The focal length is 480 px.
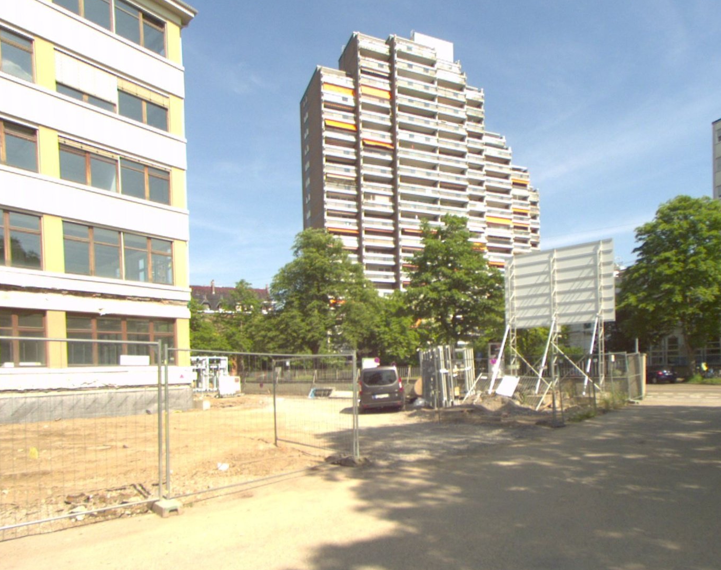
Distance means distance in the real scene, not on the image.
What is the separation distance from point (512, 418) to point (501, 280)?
562 inches

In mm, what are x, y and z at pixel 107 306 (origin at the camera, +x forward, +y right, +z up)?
(23805, -11893, -1168)

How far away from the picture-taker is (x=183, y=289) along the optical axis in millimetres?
26634

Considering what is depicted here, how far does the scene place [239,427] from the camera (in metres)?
15.4

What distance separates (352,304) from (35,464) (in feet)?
88.3

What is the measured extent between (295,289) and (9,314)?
17.9m

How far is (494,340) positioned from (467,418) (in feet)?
103

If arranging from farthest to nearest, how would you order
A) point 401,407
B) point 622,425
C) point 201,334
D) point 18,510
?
point 201,334 > point 401,407 > point 622,425 > point 18,510

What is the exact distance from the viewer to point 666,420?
43.4 feet

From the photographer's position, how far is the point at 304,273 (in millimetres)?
37551

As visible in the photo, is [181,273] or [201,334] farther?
[201,334]

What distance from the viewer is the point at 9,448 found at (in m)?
11.6

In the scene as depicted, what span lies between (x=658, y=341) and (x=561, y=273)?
26.2 meters

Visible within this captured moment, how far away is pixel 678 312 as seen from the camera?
3473 cm

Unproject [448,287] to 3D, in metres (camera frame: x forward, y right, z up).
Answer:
(28.60, 5.32, -0.27)

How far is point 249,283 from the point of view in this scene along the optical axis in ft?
153

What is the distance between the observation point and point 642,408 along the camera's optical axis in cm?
1680

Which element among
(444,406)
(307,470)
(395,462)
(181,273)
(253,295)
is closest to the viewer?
(307,470)

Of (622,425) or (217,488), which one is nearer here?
(217,488)

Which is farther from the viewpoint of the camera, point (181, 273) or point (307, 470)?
point (181, 273)

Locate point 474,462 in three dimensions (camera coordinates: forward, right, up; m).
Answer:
(8.71, 2.22, -3.40)

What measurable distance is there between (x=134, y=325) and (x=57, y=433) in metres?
14.2

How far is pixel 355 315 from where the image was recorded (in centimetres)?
3530
